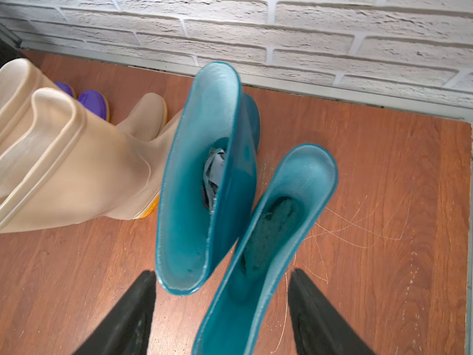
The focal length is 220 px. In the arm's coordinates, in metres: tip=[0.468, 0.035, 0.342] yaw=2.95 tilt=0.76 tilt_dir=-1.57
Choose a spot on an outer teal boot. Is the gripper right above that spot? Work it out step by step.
Outer teal boot: pixel (215, 98)
Spot straight below the gripper: (255, 238)
Offset right in the picture ≈ -0.024 m
Offset up in the picture ≈ 0.129 m
Picture right, in the arm's axes = (cos(yaw), sin(yaw)) = (cos(2.95), sin(2.95)) = (-0.982, 0.190)
Picture up, in the arm's axes = (-sin(yaw), cos(yaw)) = (-0.190, -0.982)
Move = offset right × picture right + offset up × picture up = -0.024 × (-0.982, 0.190) + 0.129 × (-0.190, -0.982) = (-0.001, -0.131) m
Target = tip + move = (0.468, 0.035) + (-0.001, -0.131) = (0.467, -0.096) m
Length of the move = √((-0.001)² + (-0.131)²) = 0.131 m
Lined up (within 0.02 m)? 0.131 ≥ 0.02, so no
